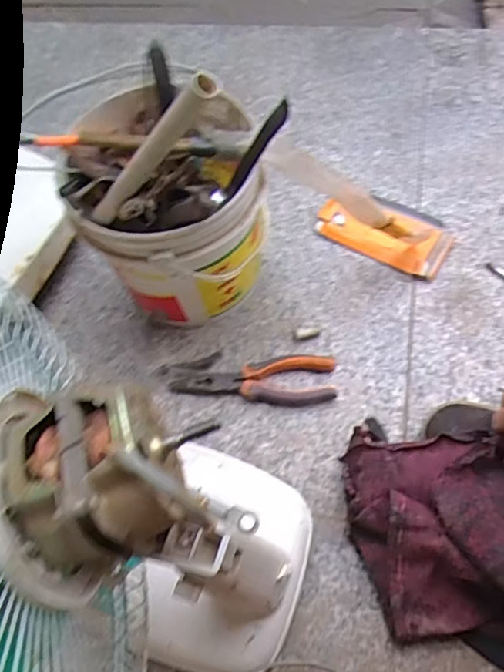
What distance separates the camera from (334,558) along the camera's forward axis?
20.26 inches

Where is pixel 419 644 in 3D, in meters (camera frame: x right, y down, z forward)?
(0.147, 0.271, 0.474)

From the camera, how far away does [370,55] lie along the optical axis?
789mm

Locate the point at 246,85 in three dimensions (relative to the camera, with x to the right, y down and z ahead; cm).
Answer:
(-0.8, -37.5, 80.9)

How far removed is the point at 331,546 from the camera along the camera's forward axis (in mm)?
520

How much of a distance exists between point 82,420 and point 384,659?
0.39 m

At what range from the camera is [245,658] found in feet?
1.49

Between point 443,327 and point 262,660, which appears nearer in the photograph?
point 262,660

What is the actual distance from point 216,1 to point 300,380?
2.987 ft

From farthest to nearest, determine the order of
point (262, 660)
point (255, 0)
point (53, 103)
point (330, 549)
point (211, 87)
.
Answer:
point (255, 0)
point (53, 103)
point (330, 549)
point (262, 660)
point (211, 87)

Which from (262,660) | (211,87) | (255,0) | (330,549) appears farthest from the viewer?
(255,0)

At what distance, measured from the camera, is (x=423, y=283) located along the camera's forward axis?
2.100ft

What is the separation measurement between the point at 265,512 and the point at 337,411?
0.459 feet

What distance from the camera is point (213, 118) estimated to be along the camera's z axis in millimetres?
559

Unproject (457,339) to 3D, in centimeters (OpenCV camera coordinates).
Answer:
(23.1, 0.4, 60.6)

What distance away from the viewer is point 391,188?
703mm

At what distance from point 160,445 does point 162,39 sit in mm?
803

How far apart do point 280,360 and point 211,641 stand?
27.7cm

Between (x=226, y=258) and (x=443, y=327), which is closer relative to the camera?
(x=226, y=258)

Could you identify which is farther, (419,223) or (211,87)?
(419,223)

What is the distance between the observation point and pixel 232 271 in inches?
21.81

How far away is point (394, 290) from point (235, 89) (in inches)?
16.02

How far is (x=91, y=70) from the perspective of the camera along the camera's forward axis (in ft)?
2.69
